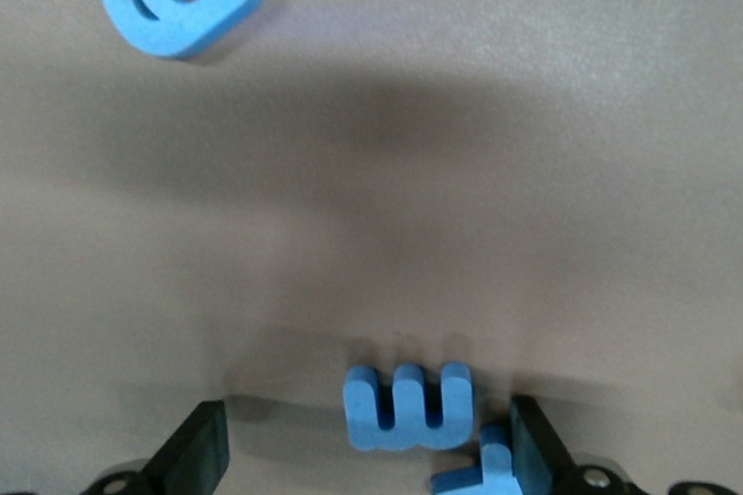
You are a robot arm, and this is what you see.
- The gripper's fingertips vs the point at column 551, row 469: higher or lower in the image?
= higher
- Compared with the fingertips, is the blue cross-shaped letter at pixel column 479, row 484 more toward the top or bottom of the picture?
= bottom
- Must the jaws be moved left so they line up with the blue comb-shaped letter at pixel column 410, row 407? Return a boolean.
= false
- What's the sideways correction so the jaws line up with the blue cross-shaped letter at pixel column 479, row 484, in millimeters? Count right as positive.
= 34
